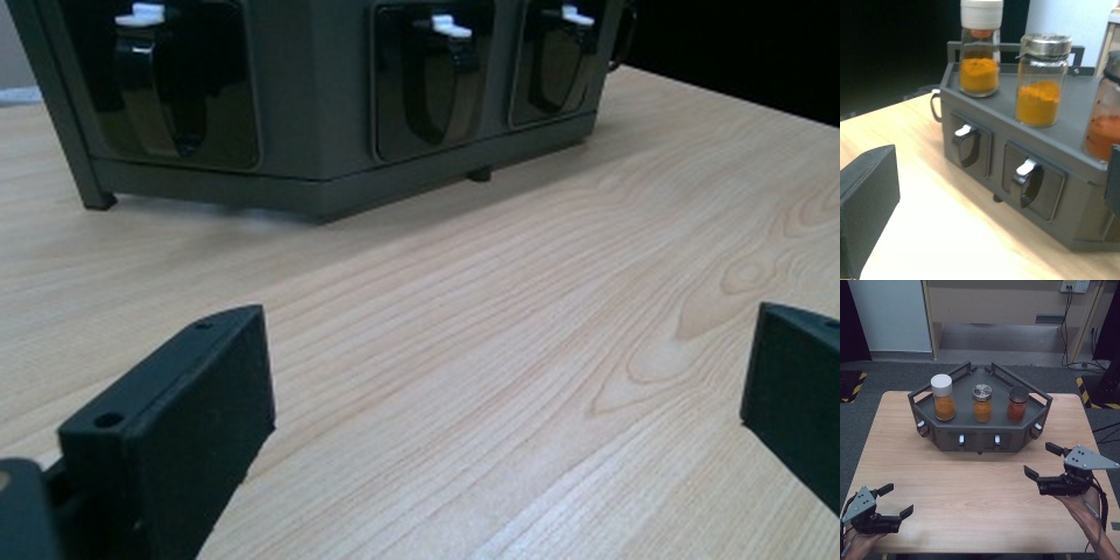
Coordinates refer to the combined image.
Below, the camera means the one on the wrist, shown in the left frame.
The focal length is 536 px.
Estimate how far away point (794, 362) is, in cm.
8.8
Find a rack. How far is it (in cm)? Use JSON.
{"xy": [308, 74], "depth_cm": 25.8}
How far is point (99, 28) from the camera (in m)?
0.246
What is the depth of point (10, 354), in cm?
21.5
